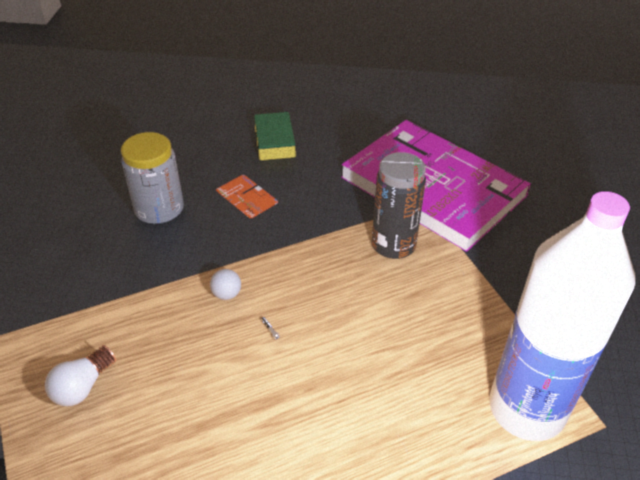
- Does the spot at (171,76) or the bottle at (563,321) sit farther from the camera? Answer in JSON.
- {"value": "spot at (171,76)"}
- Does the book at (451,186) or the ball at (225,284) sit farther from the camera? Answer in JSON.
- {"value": "book"}
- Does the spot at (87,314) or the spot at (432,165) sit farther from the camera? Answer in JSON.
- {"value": "spot at (432,165)"}
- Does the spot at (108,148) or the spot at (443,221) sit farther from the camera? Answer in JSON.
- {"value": "spot at (108,148)"}
